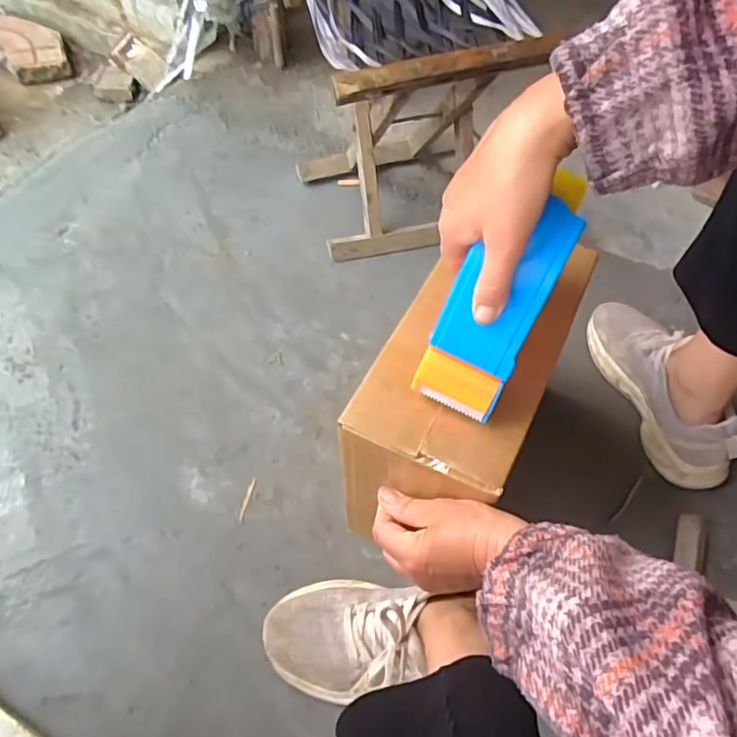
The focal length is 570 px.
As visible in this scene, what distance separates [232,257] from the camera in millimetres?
810

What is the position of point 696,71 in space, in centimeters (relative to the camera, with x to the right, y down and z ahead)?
(15.4, -13.9, 25.8)

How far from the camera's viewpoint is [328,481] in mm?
638

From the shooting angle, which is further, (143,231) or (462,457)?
(143,231)

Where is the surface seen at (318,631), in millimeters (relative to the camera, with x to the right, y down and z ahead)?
(-43, 233, 512)

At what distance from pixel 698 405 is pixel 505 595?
1.255ft

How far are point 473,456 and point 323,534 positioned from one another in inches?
10.48

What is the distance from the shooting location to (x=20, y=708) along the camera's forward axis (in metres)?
0.516

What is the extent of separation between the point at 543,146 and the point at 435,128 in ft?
1.788

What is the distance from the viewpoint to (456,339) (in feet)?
1.275

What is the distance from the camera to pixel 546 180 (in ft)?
1.042

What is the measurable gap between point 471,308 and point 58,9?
1149 mm

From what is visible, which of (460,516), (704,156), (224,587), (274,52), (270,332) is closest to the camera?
(704,156)

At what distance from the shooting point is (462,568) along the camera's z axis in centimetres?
38.7

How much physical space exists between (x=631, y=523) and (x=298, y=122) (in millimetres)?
779

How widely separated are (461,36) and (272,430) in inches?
19.51

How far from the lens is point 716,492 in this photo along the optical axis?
2.057 ft

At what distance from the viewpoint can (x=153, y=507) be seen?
0.618m

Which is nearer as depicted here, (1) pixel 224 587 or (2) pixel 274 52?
(1) pixel 224 587

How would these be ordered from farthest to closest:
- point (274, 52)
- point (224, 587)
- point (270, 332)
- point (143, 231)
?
point (274, 52)
point (143, 231)
point (270, 332)
point (224, 587)

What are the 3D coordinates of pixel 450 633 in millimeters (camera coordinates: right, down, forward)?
(65, 208, 447)

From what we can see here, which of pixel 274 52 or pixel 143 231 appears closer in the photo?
pixel 143 231

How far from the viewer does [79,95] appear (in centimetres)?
103.2
